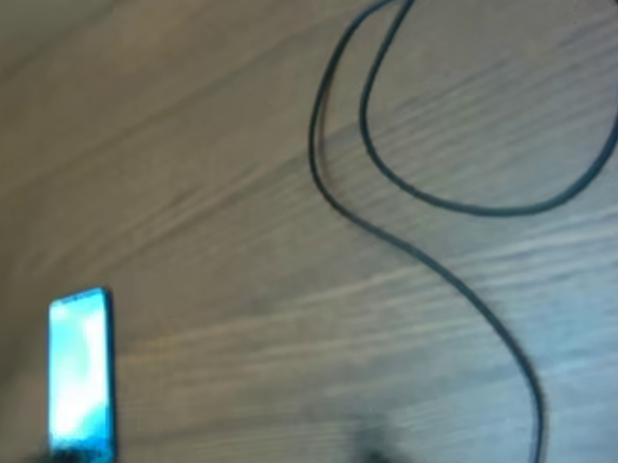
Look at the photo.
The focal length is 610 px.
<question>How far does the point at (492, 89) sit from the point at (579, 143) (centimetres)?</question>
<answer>It's about 6.7 centimetres.</answer>
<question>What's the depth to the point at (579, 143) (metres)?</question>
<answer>Its depth is about 0.392 metres.</answer>
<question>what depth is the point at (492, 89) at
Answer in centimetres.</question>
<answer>Estimated at 42.5 centimetres.</answer>
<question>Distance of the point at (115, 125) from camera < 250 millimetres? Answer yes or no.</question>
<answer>no</answer>
